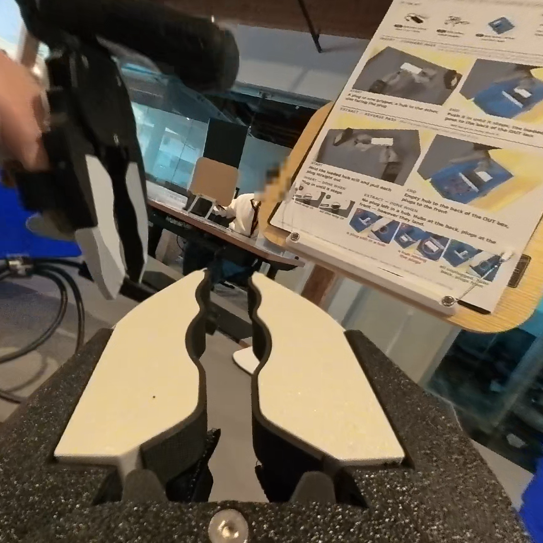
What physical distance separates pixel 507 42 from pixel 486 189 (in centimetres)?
21.0

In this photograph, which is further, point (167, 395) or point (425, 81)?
point (425, 81)

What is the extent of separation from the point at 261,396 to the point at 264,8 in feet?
17.30

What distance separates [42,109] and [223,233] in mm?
1723

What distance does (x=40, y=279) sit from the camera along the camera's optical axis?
374 millimetres

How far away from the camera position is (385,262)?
0.43 m

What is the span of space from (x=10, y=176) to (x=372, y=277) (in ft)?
1.21

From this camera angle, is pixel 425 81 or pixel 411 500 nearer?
pixel 411 500

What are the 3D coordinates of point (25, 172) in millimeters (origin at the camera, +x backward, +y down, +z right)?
(-184, -57, -145)

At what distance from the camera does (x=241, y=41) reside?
4.52m

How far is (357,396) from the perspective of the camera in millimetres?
75

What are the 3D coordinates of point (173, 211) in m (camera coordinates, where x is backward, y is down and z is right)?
(-2.042, -0.355, -0.620)

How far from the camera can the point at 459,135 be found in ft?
1.53

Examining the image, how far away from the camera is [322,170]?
0.49 m

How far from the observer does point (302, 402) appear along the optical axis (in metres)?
0.07

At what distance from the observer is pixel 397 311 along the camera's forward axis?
12.148 ft

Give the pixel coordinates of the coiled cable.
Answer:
[11, 334]

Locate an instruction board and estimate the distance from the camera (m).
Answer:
(433,145), 0.470 m
